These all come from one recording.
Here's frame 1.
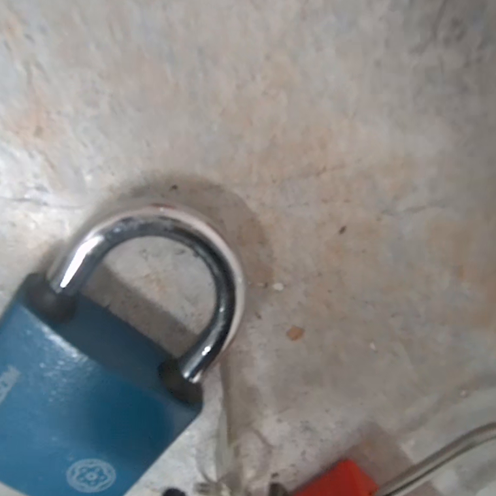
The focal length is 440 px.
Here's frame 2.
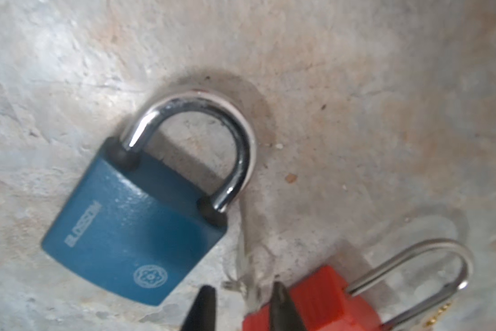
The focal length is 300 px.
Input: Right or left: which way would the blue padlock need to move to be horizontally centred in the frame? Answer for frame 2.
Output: right
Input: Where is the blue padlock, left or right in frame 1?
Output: left
